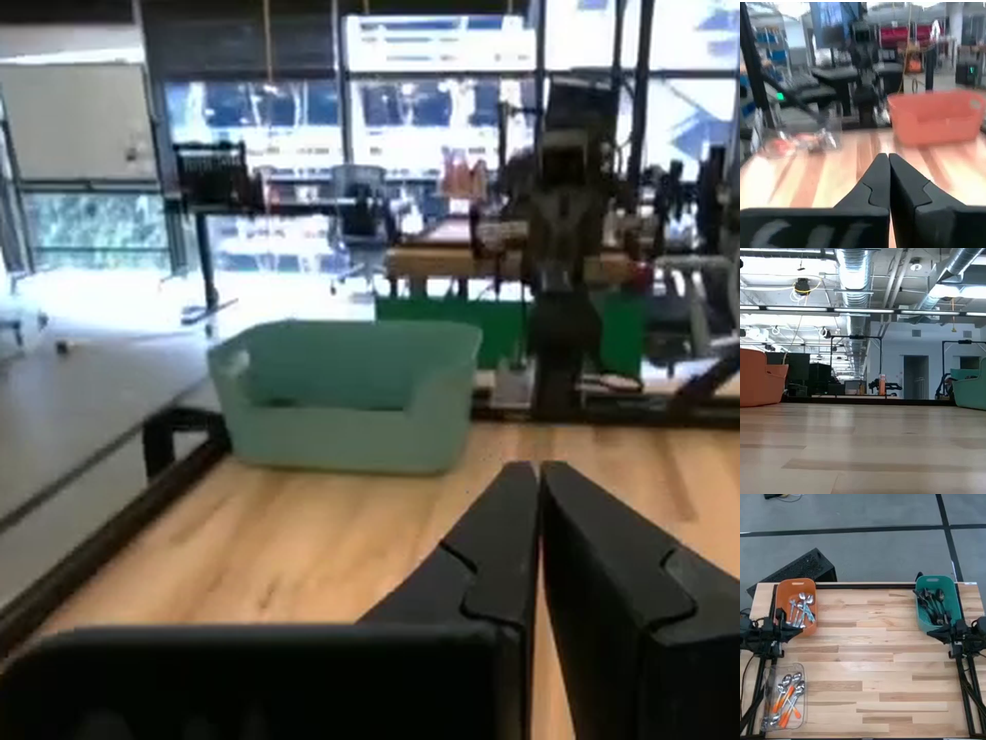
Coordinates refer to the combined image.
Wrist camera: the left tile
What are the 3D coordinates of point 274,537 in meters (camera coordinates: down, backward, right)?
(0.145, -0.595, -0.080)

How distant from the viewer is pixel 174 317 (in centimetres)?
481.1

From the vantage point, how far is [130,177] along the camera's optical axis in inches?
202.98

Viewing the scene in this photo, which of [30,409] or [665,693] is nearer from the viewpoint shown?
[665,693]

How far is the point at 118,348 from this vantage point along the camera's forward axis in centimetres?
435.0

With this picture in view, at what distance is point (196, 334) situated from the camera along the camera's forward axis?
4590 millimetres

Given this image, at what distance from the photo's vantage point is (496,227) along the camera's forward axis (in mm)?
636

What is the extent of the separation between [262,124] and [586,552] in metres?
5.205

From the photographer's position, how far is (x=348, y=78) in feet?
15.549

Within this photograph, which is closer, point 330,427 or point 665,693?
point 665,693

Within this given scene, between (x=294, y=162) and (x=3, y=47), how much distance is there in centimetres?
207.8

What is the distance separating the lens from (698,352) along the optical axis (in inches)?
89.00

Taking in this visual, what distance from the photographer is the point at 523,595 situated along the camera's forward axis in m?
0.062

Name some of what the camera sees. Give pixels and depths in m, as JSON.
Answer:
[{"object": "table", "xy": [674, 493], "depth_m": 0.606}]

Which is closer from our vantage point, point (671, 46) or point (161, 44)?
point (671, 46)

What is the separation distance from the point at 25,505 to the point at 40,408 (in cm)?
104.4

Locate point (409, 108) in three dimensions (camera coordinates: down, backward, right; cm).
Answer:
(-185.1, -472.4, 29.5)

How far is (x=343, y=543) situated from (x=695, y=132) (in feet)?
15.915
